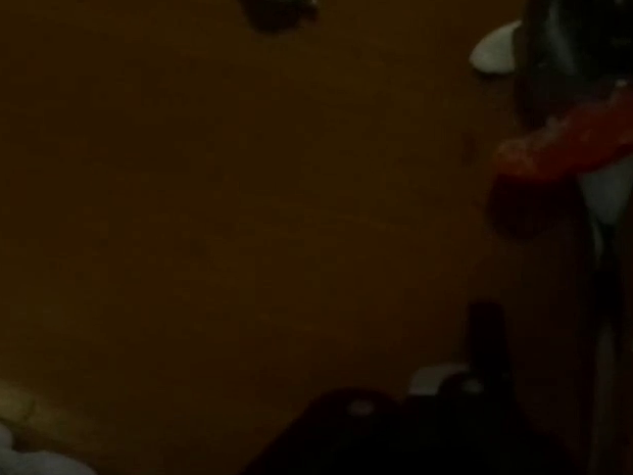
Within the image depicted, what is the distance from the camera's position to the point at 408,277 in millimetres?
164

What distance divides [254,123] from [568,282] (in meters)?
0.07

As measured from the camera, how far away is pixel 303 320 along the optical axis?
6.75 inches

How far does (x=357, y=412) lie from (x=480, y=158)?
6.4 centimetres

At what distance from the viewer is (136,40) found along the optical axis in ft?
0.53

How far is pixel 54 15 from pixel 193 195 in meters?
0.04

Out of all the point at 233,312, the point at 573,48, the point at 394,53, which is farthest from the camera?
the point at 233,312

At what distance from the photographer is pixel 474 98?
0.495ft

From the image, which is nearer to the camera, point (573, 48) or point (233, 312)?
point (573, 48)

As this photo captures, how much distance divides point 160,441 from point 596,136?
0.12 metres

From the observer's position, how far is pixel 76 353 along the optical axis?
184 millimetres

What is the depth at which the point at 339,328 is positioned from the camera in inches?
6.71

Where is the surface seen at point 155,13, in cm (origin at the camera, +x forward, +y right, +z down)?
(15.9, -3.1, -4.5)

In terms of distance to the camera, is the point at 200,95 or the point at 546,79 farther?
the point at 200,95

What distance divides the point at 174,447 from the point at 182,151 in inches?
2.82

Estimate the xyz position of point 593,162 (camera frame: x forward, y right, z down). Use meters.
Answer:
(0.134, 0.051, -0.014)

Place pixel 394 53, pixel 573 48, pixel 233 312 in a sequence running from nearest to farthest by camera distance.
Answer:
1. pixel 573 48
2. pixel 394 53
3. pixel 233 312

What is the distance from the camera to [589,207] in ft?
0.47

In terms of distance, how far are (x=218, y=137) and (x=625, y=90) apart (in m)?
0.08

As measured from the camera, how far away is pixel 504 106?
0.15 meters

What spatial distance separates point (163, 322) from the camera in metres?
0.18

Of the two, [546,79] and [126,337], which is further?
[126,337]

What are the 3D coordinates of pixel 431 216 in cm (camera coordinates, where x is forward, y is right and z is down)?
(15.9, 2.5, -0.5)
